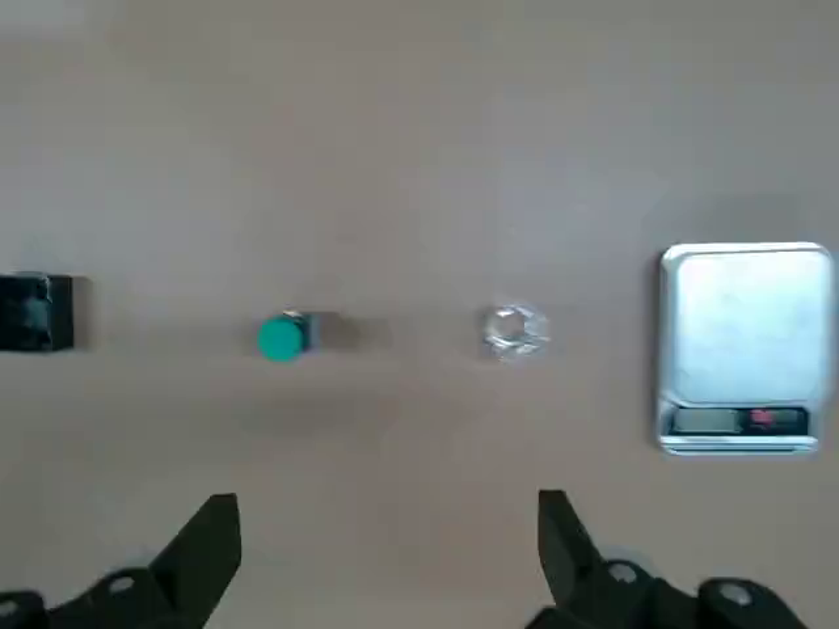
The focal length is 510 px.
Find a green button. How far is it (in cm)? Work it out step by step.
Position in the image: (281, 334)
Endpoints: (258, 340), (303, 340)
Size in the image = 303 - 258 = 45 px
True size ≈ 3.8 cm
Depth = focal length × true size / size in the image = 510 × 3.8 / 45 = 43.1 cm
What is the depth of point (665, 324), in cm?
47.2
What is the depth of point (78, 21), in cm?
48.9
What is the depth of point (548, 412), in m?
0.51
